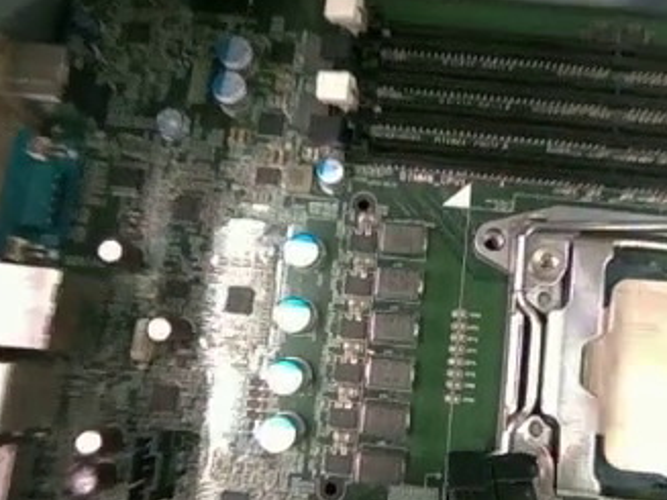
- the motherboard seen at (404, 272) camera depth: 0.187 m
- camera depth of the cpu cover seen at (543, 356): 0.184 m
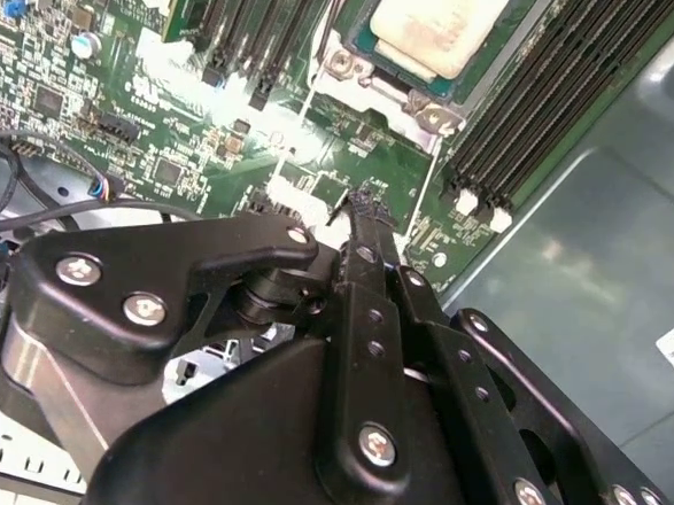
- the cpu seen at (442, 17) camera depth: 0.175 m
- camera depth of the spot at pixel (380, 134): 0.210 m
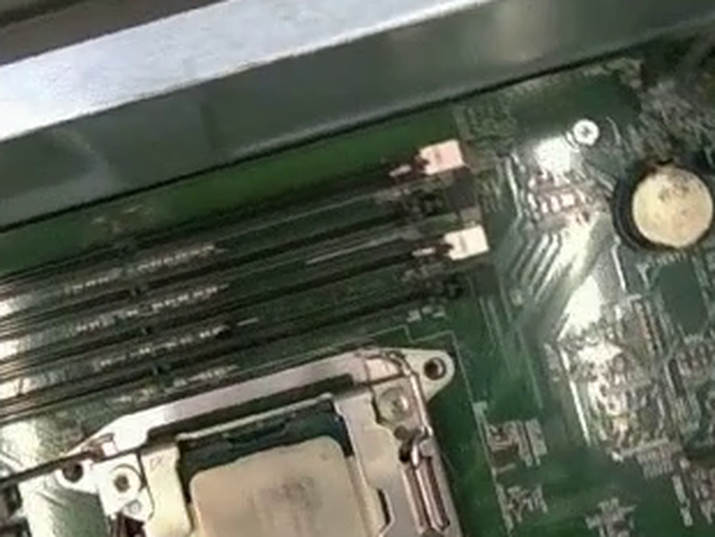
- the spot at pixel (307, 1) camera depth: 0.082 m
- camera depth of the case wall seen at (176, 42): 0.080 m
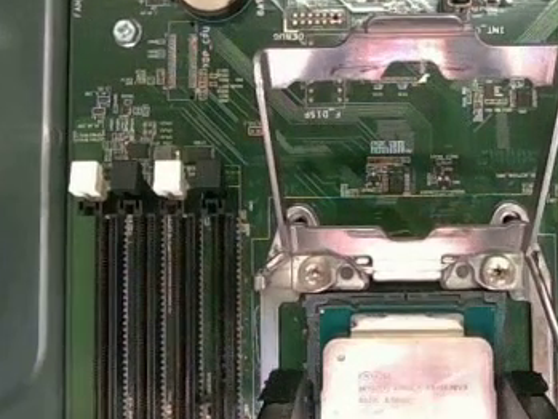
- the spot at pixel (355, 243) camera depth: 0.162 m
- camera depth of the cpu cover seen at (411, 56): 0.162 m
